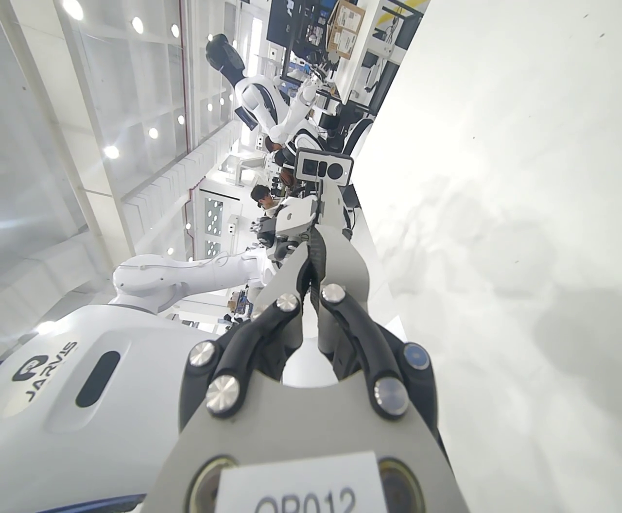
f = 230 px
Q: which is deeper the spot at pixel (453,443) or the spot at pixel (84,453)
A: The spot at pixel (84,453).
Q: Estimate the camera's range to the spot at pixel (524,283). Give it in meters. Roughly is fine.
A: About 0.16 meters.
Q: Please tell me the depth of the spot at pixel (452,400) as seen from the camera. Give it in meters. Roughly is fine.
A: About 0.19 meters.
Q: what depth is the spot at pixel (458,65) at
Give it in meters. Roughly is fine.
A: About 0.28 meters.
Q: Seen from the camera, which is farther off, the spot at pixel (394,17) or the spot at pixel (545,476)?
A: The spot at pixel (394,17).
